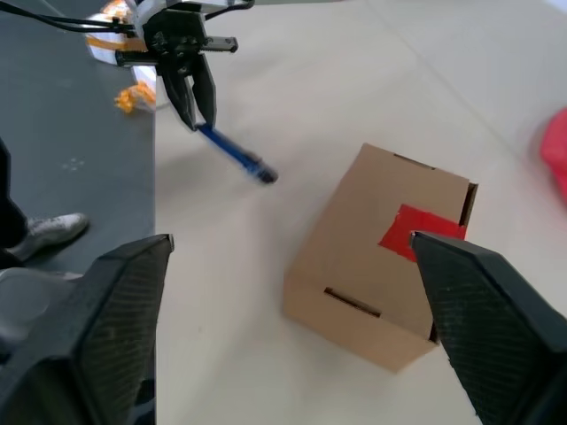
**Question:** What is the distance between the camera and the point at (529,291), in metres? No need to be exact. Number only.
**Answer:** 0.07

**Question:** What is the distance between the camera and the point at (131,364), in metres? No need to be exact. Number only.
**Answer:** 0.07

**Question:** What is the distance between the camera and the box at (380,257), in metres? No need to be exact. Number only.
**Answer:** 0.23

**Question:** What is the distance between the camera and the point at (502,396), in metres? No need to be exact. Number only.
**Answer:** 0.06

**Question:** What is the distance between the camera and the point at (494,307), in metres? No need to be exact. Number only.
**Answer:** 0.07

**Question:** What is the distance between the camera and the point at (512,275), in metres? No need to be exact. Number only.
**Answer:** 0.07

